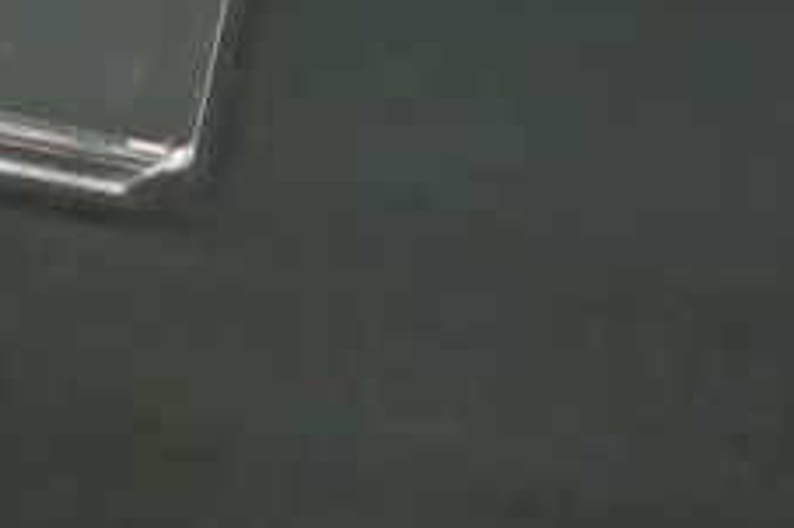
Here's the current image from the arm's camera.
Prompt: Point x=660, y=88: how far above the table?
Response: It's 0.0 cm up.

